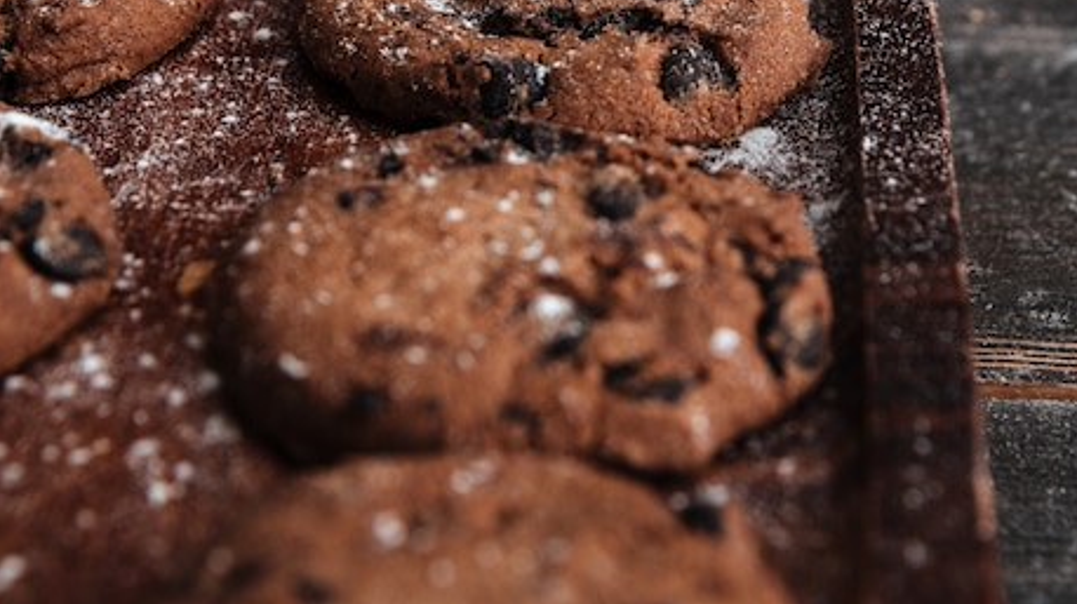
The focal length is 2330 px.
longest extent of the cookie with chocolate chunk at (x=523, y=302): 3 inches.
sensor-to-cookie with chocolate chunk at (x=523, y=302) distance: 10 inches.
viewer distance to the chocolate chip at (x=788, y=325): 10 inches.
